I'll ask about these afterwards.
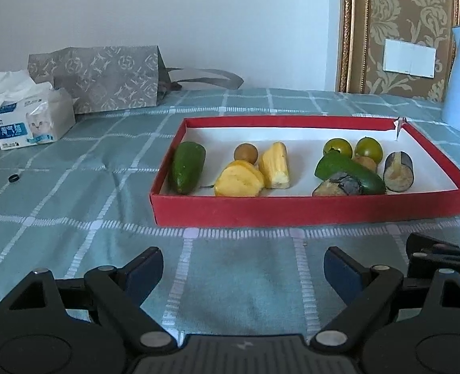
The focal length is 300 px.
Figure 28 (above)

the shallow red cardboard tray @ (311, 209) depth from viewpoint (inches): 9.3
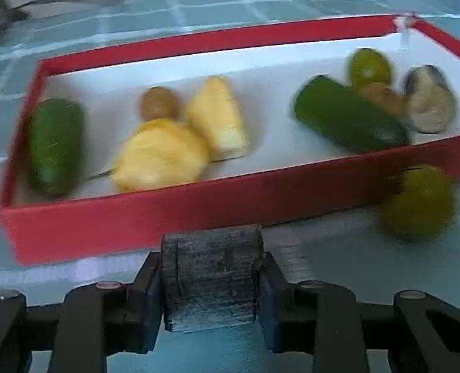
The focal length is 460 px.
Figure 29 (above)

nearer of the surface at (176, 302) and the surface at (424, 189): surface at (176, 302)
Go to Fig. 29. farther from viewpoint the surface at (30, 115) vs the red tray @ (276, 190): surface at (30, 115)
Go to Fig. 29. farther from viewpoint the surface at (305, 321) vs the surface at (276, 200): surface at (276, 200)
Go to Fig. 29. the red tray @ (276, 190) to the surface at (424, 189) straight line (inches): 2.6
